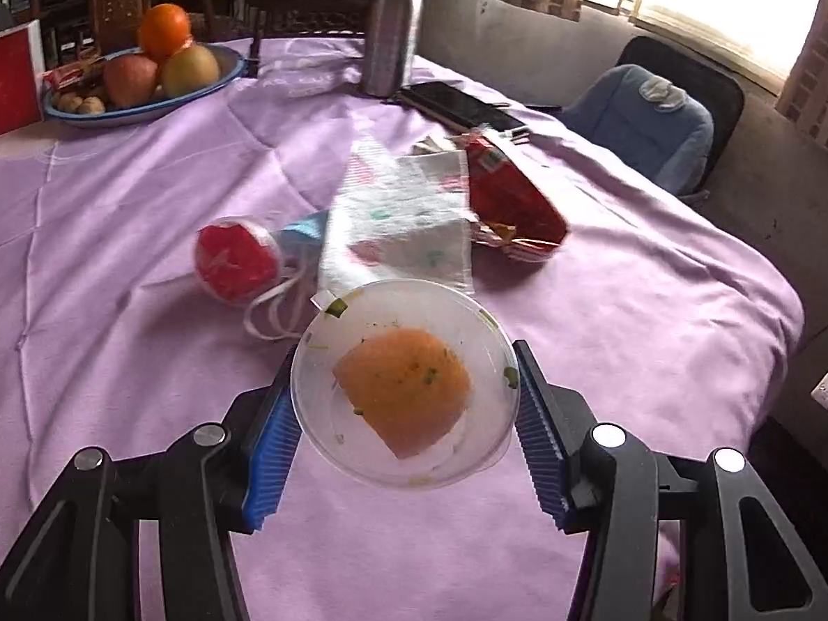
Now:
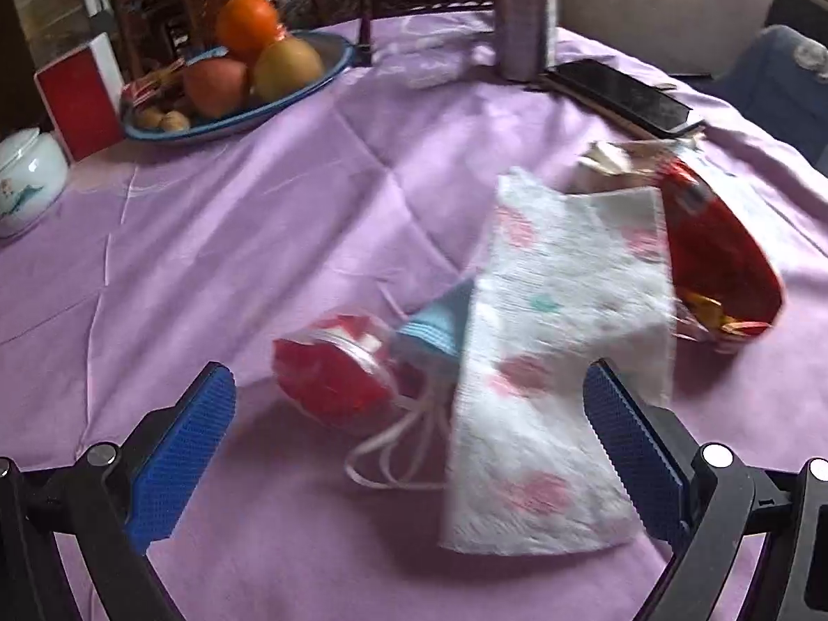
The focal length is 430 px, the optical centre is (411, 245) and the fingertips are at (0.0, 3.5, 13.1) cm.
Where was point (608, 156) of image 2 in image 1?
[438, 144]
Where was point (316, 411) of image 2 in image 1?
[222, 291]
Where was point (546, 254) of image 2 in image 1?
[383, 188]
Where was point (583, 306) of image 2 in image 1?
[406, 214]
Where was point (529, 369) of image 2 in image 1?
[369, 249]
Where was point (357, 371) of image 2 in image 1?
[257, 246]
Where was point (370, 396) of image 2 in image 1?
[264, 266]
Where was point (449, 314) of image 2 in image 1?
[315, 220]
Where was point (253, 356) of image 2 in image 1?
[169, 264]
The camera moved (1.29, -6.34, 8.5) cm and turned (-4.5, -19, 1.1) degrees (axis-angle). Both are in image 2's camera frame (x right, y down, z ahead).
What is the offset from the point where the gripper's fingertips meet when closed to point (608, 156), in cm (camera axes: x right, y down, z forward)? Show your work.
Match in image 1: (438, 144)
Lens distortion: too large to triangulate
Depth by eye ≈ 25.6 cm
Right of the camera ≈ 12.9 cm
Down from the camera ≈ -5.8 cm
Offset = (right, down, depth) - fingertips = (12.9, -5.8, 25.6) - (0.0, 3.5, 13.1) = (12.9, -9.3, 12.5) cm
Would the fingertips close on that exact spot? no
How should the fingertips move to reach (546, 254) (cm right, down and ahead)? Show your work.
Match in image 1: (383, 188)
Lens distortion: small
Without the rotation = (383, 188) rotated by (4.5, 19, -1.1) degrees = (528, 149)
Parallax in y = 149 - 254 = -105 px
Pixels from centre = 149 - 245 = -96 px
Depth = (focal length × move down - pixels from centre × move ahead) / parallax = (430 × (-6.34) - (-96) × 8.5) / (-105) = (-2726.2 - (-816)) / (-105) = -1910.2 / (-105) = 18.2 cm
Right of the camera ≈ 5.9 cm
Down from the camera ≈ 0.4 cm
Offset = (right, down, depth) - fingertips = (5.9, 0.4, 18.2) - (0.0, 3.5, 13.1) = (5.9, -3.1, 5.1) cm
Would the fingertips close on that exact spot? no
